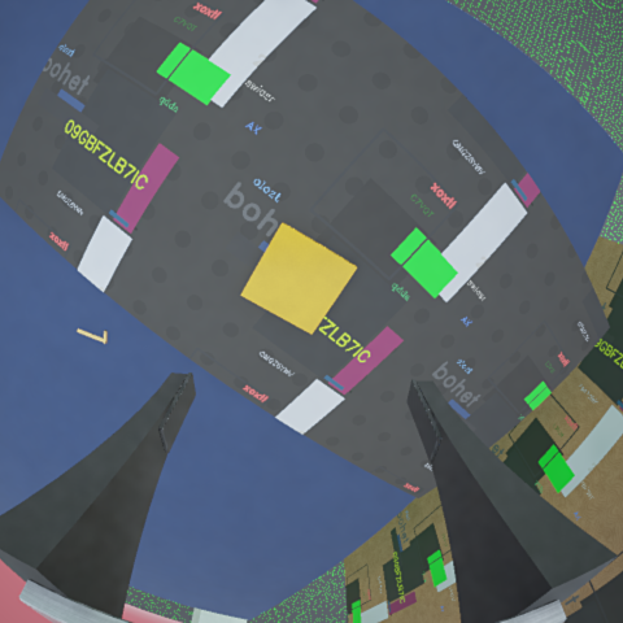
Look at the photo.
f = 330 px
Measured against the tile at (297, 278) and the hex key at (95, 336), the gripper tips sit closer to the tile.
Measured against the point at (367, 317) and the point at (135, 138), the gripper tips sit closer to the point at (367, 317).
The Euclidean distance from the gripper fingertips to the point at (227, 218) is 13.8 centimeters.
